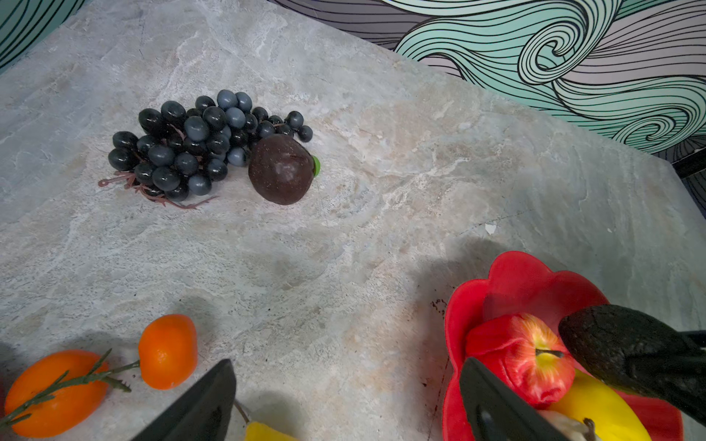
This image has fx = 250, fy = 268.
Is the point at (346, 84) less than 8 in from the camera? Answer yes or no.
No
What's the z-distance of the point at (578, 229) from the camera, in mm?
It's 384 mm away.
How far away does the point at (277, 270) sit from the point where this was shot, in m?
It's roughly 0.233 m from the lens.
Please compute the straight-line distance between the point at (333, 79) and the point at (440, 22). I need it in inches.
Estimated: 9.3 in.
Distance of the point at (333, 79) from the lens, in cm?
Maybe 37.3 cm.
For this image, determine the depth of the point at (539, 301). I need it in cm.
Looks like 26.9 cm.
